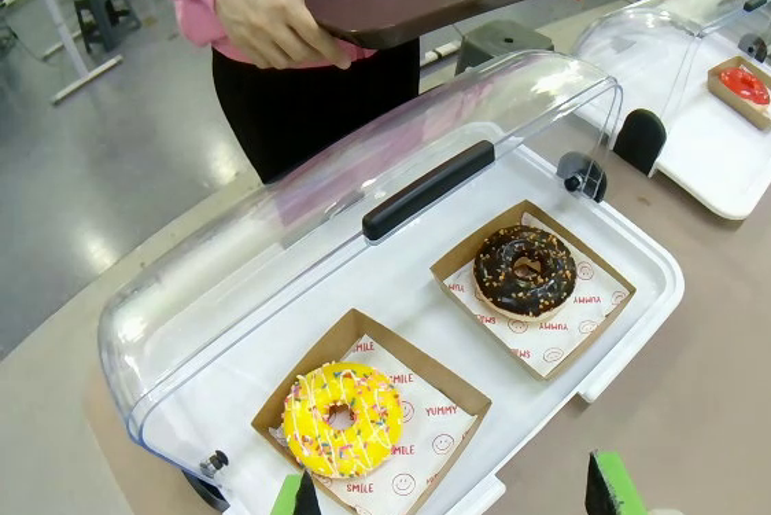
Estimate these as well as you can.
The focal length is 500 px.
With y growing downward, would a filter keeping objects whose y is greater than the y of the yellow donut near (327, 451) keep the chocolate donut near (523, 267)? no
From the camera's view, to catch the chocolate donut near (523, 267) before it topples sideways into the yellow donut near (327, 451), put the support on its left or right side? left
Suppose a robot labels objects in order along a horizontal pass, and the chocolate donut near (523, 267) gets an earlier label than the yellow donut near (327, 451). Did it start at the left or right? right
